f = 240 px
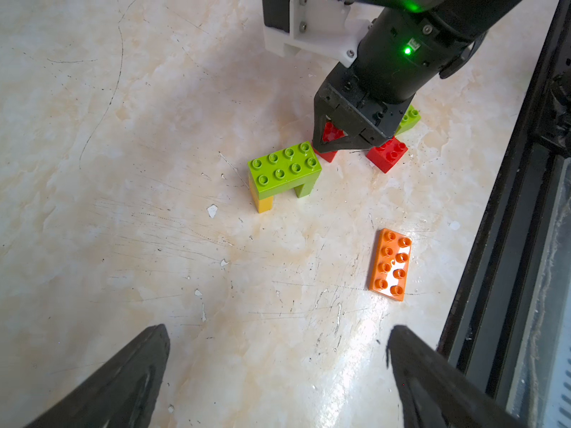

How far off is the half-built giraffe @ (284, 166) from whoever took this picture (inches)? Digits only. 8.6
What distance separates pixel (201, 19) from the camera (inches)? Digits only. 13.4
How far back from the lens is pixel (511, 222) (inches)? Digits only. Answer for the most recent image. 11.4
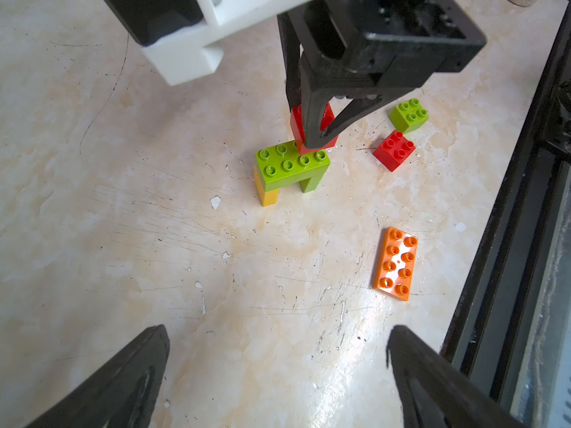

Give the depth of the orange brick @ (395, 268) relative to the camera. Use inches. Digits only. 9.6
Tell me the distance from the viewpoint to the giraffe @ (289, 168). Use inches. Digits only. 8.2
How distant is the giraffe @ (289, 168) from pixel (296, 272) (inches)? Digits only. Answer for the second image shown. 3.9
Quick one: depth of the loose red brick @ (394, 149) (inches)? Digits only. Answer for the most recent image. 11.0
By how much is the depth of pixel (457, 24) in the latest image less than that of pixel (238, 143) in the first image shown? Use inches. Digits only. 7.3
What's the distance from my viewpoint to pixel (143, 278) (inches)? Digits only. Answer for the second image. 8.8
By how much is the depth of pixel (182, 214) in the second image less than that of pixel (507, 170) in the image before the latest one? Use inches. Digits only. 2.7
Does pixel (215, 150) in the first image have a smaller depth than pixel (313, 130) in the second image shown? no
